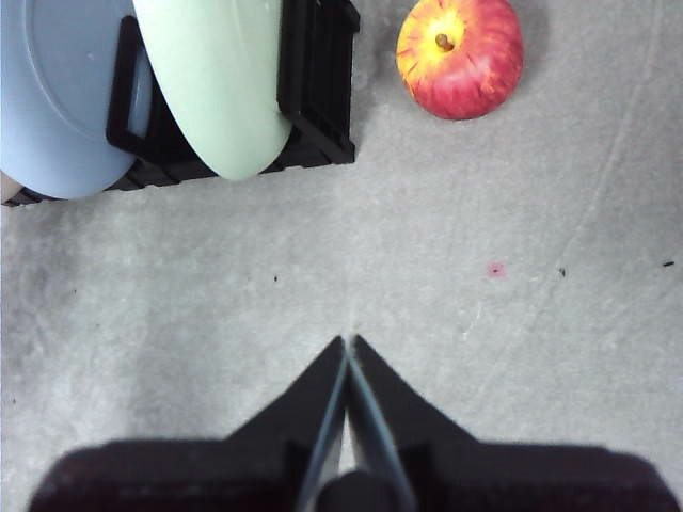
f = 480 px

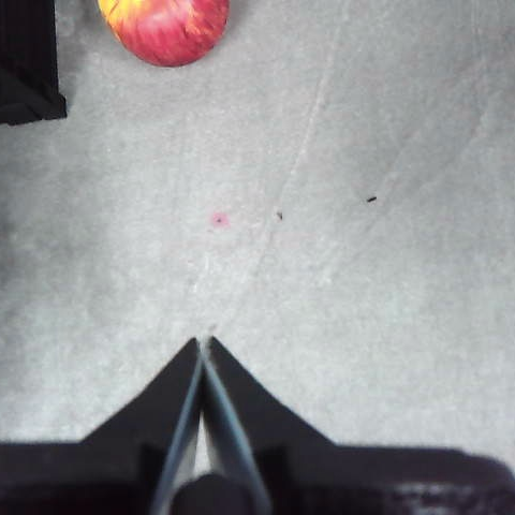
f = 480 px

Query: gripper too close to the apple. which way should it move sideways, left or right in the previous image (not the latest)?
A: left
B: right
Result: A
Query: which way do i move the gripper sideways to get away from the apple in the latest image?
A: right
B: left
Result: A
